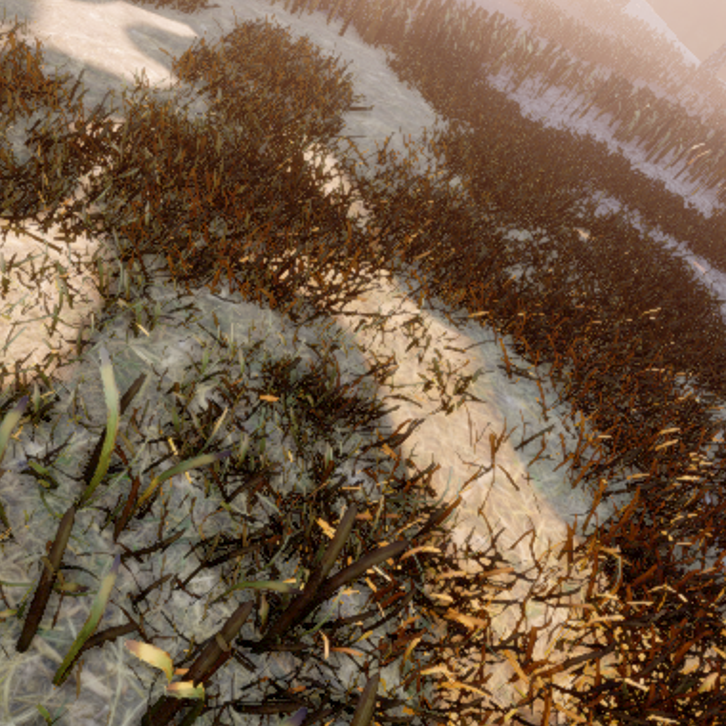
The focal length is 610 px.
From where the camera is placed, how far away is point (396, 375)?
18.4 feet

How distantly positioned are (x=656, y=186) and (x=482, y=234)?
9030mm

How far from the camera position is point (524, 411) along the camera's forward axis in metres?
6.22

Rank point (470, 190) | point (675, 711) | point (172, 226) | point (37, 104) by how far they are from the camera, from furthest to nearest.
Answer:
point (470, 190)
point (37, 104)
point (172, 226)
point (675, 711)

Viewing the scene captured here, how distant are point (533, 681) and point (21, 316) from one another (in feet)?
12.9

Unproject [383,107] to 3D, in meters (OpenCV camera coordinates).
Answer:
(0.35, -4.66, 10.70)

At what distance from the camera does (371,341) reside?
5.77 meters

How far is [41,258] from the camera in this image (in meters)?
4.35

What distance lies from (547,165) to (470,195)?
3.92 meters

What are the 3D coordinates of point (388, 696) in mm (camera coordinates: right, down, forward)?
(104, 1749, 3608)

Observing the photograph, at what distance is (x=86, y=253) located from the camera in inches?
171

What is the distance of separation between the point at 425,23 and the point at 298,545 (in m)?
18.2

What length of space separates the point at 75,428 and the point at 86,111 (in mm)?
4271

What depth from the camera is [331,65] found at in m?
11.0

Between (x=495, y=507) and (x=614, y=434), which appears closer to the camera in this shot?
(x=495, y=507)

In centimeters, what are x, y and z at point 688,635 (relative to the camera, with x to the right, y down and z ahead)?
(214, 177, 475)

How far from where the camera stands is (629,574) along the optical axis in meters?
5.15

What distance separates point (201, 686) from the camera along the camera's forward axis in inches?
102

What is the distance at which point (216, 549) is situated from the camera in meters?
3.46

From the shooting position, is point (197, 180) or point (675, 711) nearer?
point (675, 711)

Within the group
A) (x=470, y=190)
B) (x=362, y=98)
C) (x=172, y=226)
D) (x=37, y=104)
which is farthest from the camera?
(x=362, y=98)

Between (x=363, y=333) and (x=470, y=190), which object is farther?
(x=470, y=190)

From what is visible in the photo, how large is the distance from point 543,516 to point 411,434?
1216 millimetres
